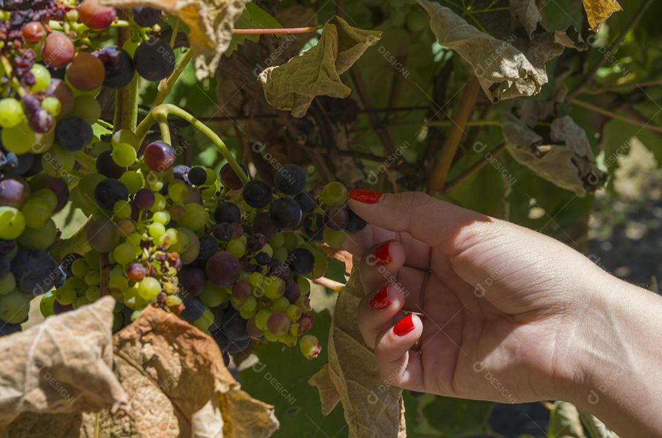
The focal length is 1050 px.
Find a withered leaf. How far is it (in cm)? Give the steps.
Position in the image: (317, 67)
Endpoints: (270, 103), (375, 30)
Apparent span = √((375 - 270)² + (103 - 30)²) = 128 px
Actual span ≈ 5.4 cm
Distance = focal length · actual span / apparent span = 1050 · 5.4 / 128 = 44.3 cm
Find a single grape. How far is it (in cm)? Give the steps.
Position in the image: (154, 59)
Endpoints: (154, 81), (155, 38)
Apparent span = √((155 - 154)² + (81 - 38)²) = 43 px
Actual span ≈ 1.5 cm
Distance = focal length · actual span / apparent span = 1050 · 1.5 / 43 = 36.6 cm
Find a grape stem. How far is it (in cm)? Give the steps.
Position in the image: (195, 124)
Endpoints: (150, 111), (247, 176)
Apparent span = √((247 - 150)² + (176 - 111)²) = 117 px
Actual span ≈ 4.6 cm
Distance = focal length · actual span / apparent span = 1050 · 4.6 / 117 = 41.3 cm
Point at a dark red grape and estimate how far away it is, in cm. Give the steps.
Position in the image: (116, 67)
Endpoints: (109, 46), (123, 87)
Apparent span = √((123 - 109)² + (87 - 46)²) = 43 px
Actual span ≈ 1.6 cm
Distance = focal length · actual span / apparent span = 1050 · 1.6 / 43 = 39.1 cm
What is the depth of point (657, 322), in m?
0.518
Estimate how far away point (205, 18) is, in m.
0.358
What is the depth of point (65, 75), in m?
0.364
